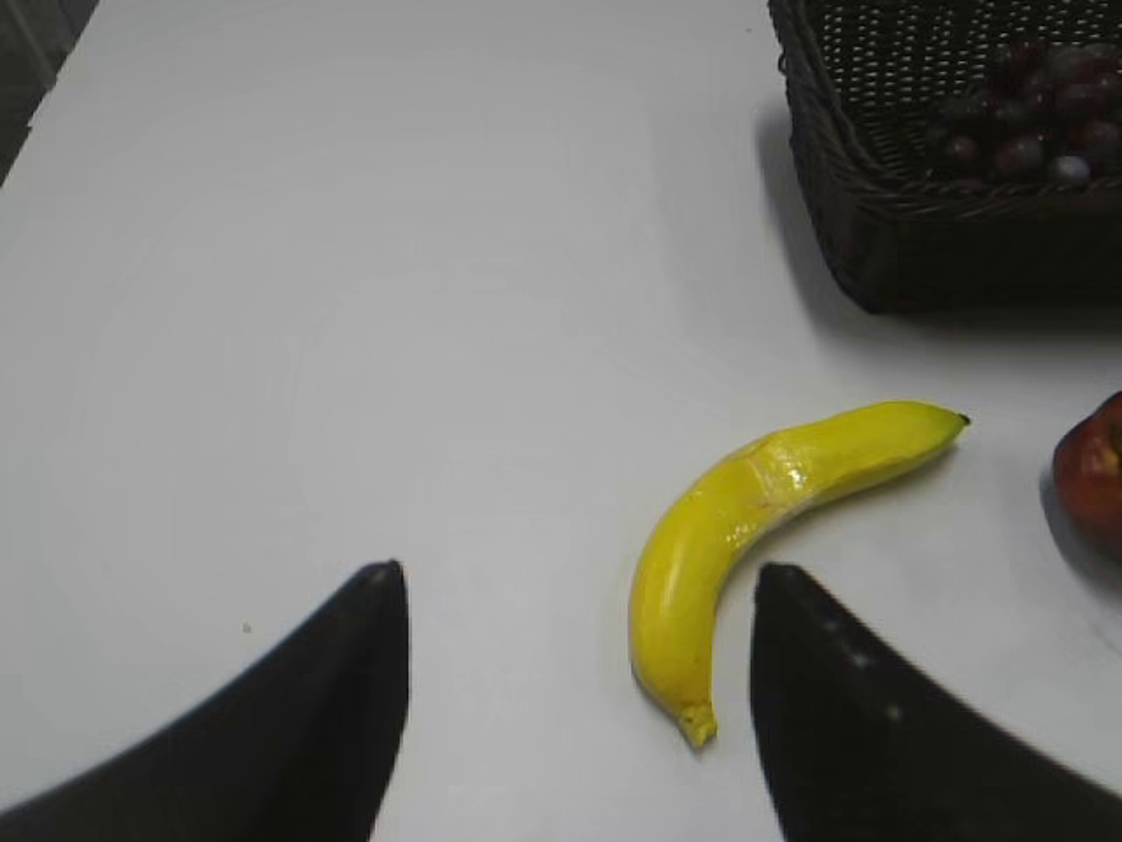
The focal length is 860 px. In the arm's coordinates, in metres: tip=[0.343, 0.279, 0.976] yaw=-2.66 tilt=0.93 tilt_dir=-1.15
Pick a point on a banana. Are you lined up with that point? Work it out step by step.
Banana: pixel (796, 469)
Going straight down, the gripper lands at: (516, 830)
Gap right in the image: about 0.112 m
Gap up in the image: about 0.137 m
Image right, in the arm's axes = (cos(yaw), sin(yaw)) = (cos(-2.66), sin(-2.66)) = (-0.886, -0.463)
Image up, in the arm's axes = (-sin(yaw), cos(yaw)) = (0.463, -0.886)
Move = gap right * image right + gap up * image up = 0.112 * (-0.886, -0.463) + 0.137 * (0.463, -0.886) = (-0.036, -0.173) m
Goal = tip + move = (0.343, 0.279) + (-0.036, -0.173) = (0.307, 0.106) m
Length of the move = sqrt((-0.036)^2 + (-0.173)^2) = 0.177 m
Lined up (within 0.02 m)? 0.177 >= 0.02, so no
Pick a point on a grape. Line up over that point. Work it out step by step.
Grape: pixel (1070, 167)
Going straight down, the gripper lands at: (516, 830)
Gap right in the image: about 0.222 m
Gap up in the image: about 0.251 m
Image right, in the arm's axes = (cos(yaw), sin(yaw)) = (cos(-2.66), sin(-2.66)) = (-0.886, -0.463)
Image up, in the arm's axes = (-sin(yaw), cos(yaw)) = (0.463, -0.886)
Move = gap right * image right + gap up * image up = 0.222 * (-0.886, -0.463) + 0.251 * (0.463, -0.886) = (-0.080, -0.325) m
Goal = tip + move = (0.343, 0.279) + (-0.080, -0.325) = (0.263, -0.046) m
Length of the move = sqrt((-0.080)^2 + (-0.325)^2) = 0.335 m
Lined up before the move (within 0.02 m)? 0.335 >= 0.02, so no
